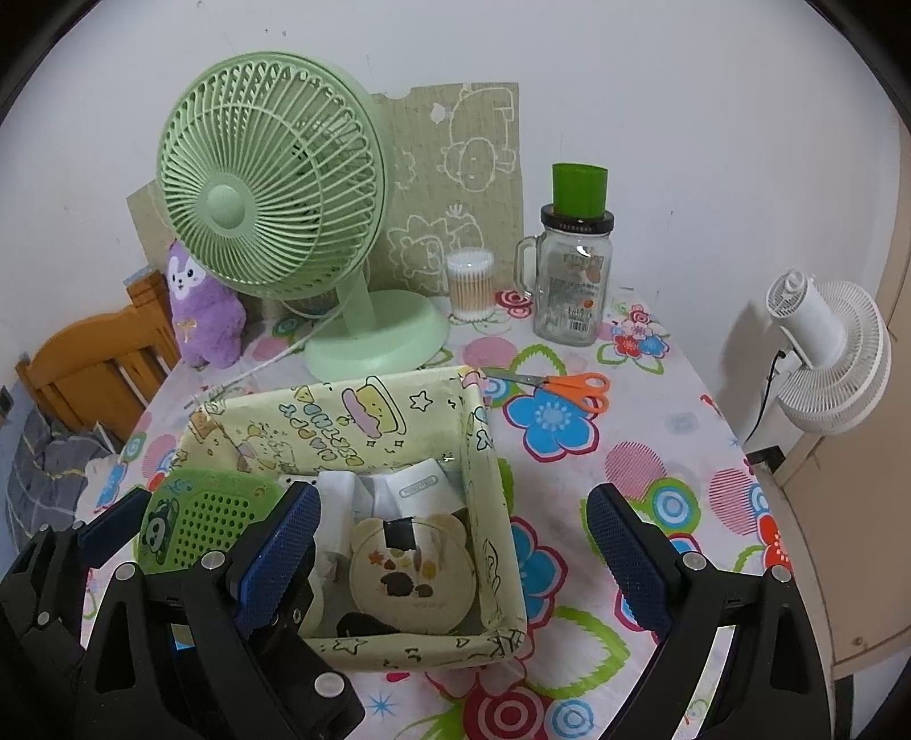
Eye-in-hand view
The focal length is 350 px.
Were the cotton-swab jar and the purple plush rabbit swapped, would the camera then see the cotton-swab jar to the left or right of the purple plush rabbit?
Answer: left
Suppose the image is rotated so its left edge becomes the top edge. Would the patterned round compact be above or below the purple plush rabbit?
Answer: below
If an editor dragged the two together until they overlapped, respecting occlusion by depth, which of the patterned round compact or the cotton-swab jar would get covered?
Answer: the cotton-swab jar
